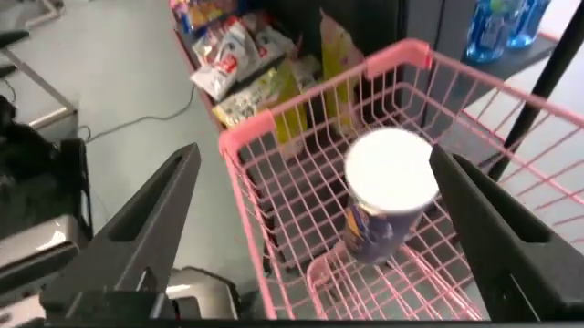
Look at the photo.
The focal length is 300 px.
Find how much deeper point (x=50, y=248) is than point (x=547, y=292) in this image.
Answer:
That's about 0.383 metres.
Where along the depth axis is point (x=86, y=289), counting from the camera?
Answer:
0.066 metres or so.
What's the z-distance of point (x=391, y=174) from the camera?
Answer:
Around 0.229 metres.
Camera distance of point (x=388, y=210)?
Answer:
0.218 metres, roughly.
How far into the scene is point (x=106, y=283), counting from the camera?
Answer:
Around 0.067 metres.
